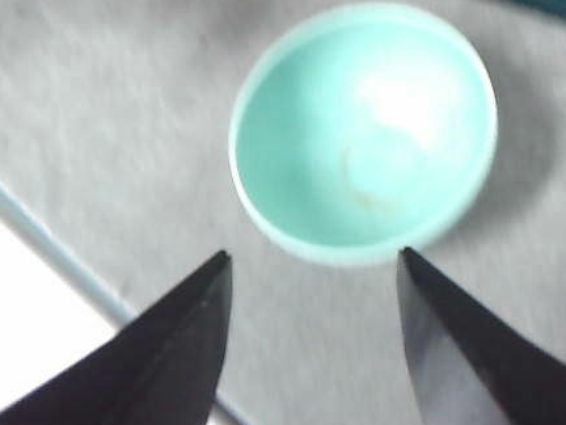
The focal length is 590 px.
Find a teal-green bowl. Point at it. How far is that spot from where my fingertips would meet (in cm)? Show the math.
Where the fingertips would meet: pixel (316, 268), depth ≈ 12.3 cm
Teal-green bowl: pixel (363, 131), depth ≈ 31.6 cm
Forward = object depth - fingertip depth = 31.6 - 12.3 = 19.3 cm
Right of the fingertips ≈ 2.7 cm
Down from the fingertips ≈ -2.7 cm
Total distance = √(forward² + right² + down²) = √(19.3² + 2.7² + (-2.7)²) = 19.7 cm
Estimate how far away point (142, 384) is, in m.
0.075
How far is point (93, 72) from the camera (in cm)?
40.2
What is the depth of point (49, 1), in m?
0.447
